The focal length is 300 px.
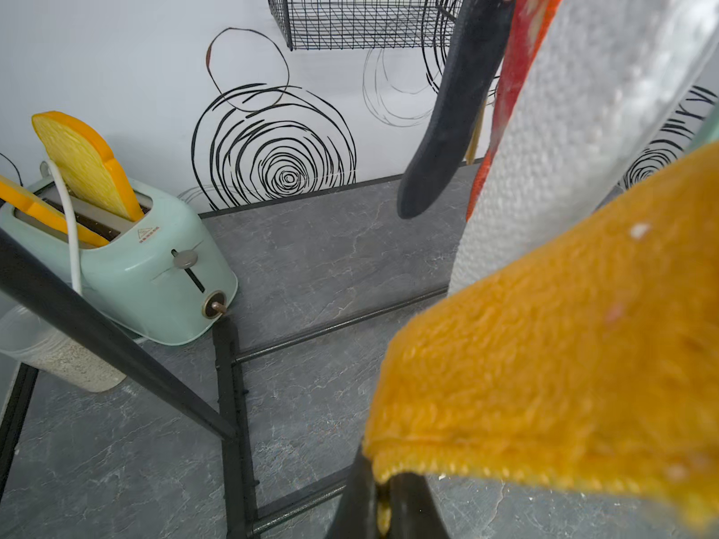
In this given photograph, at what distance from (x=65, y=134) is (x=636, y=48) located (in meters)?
0.481

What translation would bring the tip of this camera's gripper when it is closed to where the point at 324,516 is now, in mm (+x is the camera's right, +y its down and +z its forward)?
(-46, 208, 244)

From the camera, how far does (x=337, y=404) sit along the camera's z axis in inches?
15.98

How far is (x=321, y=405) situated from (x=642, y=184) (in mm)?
408

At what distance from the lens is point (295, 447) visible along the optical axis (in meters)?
0.379

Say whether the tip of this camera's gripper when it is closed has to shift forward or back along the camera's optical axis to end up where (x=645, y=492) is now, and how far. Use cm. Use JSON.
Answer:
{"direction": "back", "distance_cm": 4.8}

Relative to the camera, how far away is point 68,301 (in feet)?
0.510

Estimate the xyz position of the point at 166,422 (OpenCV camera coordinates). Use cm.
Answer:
(-24.3, 18.2, 40.1)

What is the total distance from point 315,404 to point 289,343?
0.289 feet

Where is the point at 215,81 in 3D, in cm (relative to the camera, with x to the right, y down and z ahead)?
(-22.8, -28.1, 50.6)

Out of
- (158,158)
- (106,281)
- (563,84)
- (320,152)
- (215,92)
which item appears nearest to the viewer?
(563,84)

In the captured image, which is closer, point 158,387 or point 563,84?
point 563,84

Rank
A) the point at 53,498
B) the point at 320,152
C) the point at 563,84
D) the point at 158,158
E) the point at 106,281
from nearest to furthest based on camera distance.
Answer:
1. the point at 563,84
2. the point at 106,281
3. the point at 53,498
4. the point at 158,158
5. the point at 320,152

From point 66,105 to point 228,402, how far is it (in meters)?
0.464

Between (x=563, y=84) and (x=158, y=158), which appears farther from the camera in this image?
(x=158, y=158)

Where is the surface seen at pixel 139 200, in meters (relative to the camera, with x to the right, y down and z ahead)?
(-0.271, -0.080, 0.398)

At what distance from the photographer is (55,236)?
363 millimetres

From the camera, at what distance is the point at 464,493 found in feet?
1.122

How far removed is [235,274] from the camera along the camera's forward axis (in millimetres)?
498

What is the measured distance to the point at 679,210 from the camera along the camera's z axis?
54 millimetres

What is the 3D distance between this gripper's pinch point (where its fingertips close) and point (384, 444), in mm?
22

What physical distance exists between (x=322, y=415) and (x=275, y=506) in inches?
3.97

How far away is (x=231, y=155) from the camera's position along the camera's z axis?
23.26 inches

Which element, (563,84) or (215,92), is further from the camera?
(215,92)

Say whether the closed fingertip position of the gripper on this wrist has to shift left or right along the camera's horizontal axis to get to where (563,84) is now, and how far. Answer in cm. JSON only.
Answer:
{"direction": "right", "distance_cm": 4.0}

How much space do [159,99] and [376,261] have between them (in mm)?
418

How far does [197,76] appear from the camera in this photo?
1.618ft
